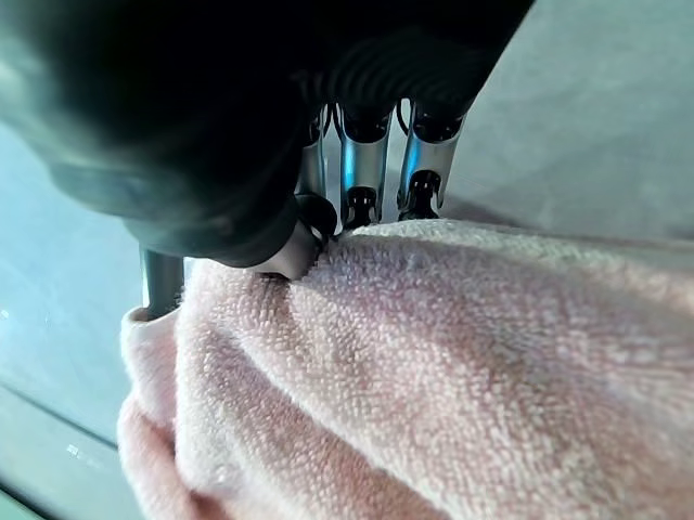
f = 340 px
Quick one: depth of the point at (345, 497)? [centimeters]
About 8.5cm.

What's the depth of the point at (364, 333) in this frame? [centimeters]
About 8.5cm.

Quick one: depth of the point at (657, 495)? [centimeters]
About 8.4cm.

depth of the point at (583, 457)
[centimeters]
About 9.1cm.

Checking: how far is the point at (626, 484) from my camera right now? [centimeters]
About 8.7cm.

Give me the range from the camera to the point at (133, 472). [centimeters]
About 11.4cm.

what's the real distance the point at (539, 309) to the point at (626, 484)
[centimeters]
About 4.9cm.

